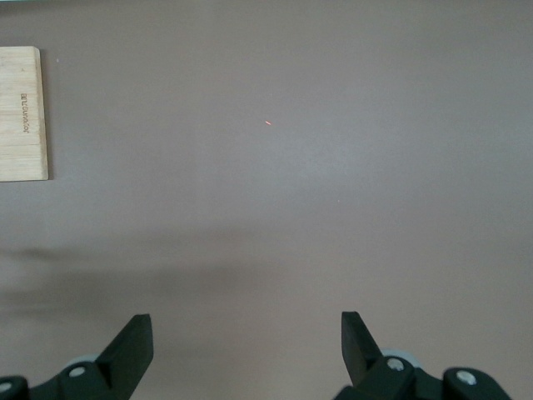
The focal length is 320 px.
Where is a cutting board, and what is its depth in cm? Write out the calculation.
Location: (22, 137)
Edges: (24, 47), (24, 180)
Apparent size = 180 - 47 = 133 px
True size ≈ 23.9 cm
Distance = focal length * true size / apparent size = 320 * 23.9 / 133 = 57.5 cm
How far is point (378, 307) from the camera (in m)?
0.62
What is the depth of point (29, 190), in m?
0.60
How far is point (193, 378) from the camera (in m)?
0.62
